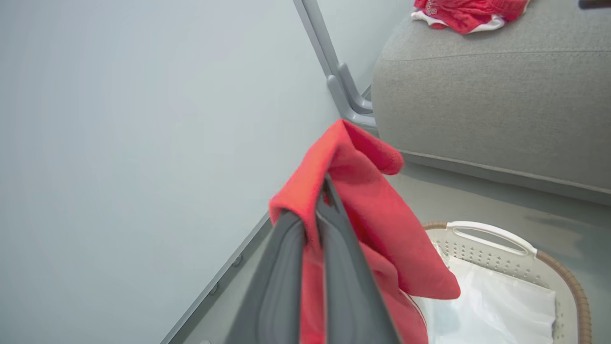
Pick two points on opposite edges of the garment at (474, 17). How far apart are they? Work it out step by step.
Real size: about 18.2 cm
Edges: (412, 17), (518, 17)
Apparent size = 518 - 412 = 106 px
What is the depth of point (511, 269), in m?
0.36
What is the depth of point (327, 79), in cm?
73.9
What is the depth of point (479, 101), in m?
0.37
